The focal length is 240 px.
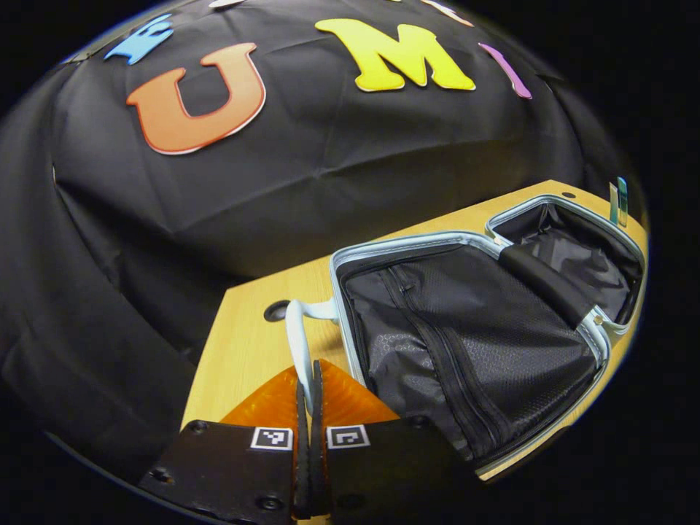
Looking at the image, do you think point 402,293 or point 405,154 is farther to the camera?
point 405,154

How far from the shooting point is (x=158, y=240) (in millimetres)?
332

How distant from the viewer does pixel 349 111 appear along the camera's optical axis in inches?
13.07

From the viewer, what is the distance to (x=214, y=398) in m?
0.180

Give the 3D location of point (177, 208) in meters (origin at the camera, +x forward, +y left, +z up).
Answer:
(0.322, 0.306, 0.114)

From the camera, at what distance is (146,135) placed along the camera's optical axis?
24.0cm

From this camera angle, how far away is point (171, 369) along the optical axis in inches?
13.07

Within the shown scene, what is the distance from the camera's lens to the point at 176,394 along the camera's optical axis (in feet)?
1.052

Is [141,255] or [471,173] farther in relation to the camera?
[471,173]

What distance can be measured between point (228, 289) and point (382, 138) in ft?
1.492

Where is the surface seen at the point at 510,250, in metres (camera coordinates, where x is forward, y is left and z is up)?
(0.236, -0.202, 0.017)

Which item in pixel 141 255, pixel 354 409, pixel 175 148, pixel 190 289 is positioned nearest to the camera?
pixel 354 409

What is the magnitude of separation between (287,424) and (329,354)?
0.167 metres

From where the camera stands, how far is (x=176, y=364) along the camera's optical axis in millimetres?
345

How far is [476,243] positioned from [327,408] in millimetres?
293

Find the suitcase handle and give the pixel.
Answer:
(297,343)

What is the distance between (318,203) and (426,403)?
37.2cm

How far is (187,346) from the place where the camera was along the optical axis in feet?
1.403
